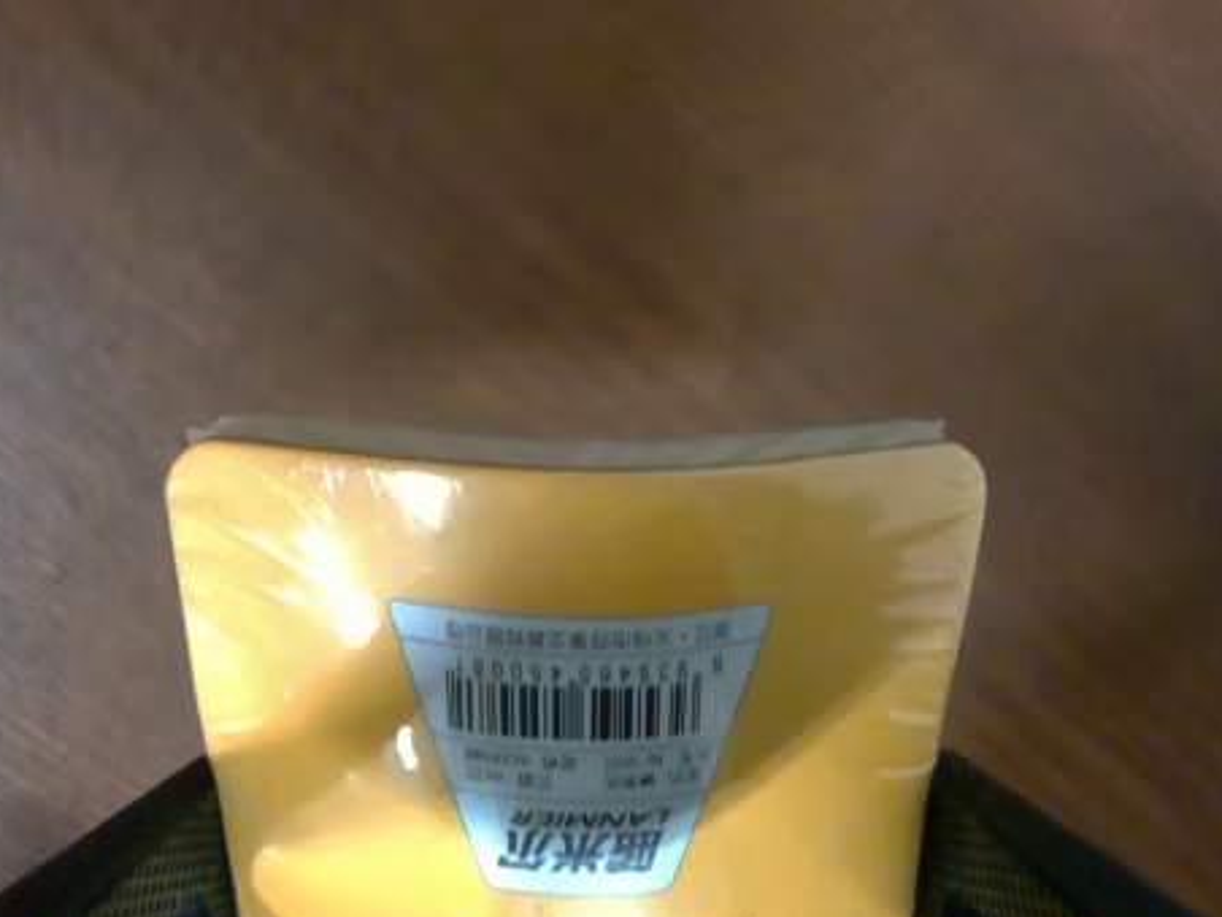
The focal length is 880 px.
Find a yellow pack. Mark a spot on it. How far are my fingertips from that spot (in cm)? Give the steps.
Where the fingertips would meet: at (578, 799), depth ≈ 9.5 cm
Yellow pack: at (571, 658), depth ≈ 8.2 cm
Ahead = object depth − fingertip depth = 8.2 − 9.5 = -1.3 cm
Right of the fingertips ≈ 0.0 cm
Down from the fingertips ≈ -1.8 cm
Total distance = √(ahead² + right² + down²) = √((-1.3)² + 0.0² + (-1.8)²) = 2.2 cm
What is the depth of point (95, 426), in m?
0.154
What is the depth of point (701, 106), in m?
0.146
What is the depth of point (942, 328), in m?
0.156
